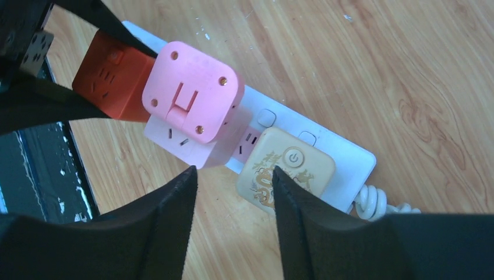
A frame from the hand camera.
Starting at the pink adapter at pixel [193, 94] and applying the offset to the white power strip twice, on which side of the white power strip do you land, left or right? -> right
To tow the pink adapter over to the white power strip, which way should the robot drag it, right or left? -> right
